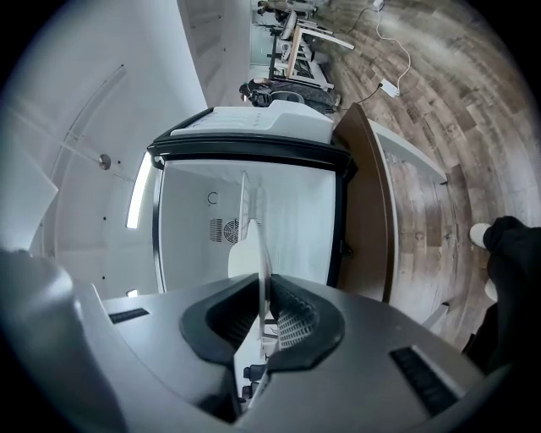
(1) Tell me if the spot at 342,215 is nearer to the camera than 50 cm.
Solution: Yes.
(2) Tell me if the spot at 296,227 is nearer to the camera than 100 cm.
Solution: Yes.
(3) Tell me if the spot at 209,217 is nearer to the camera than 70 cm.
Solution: Yes.
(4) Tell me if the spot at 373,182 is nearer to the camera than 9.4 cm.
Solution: No.
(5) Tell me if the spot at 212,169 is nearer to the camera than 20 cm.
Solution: No.
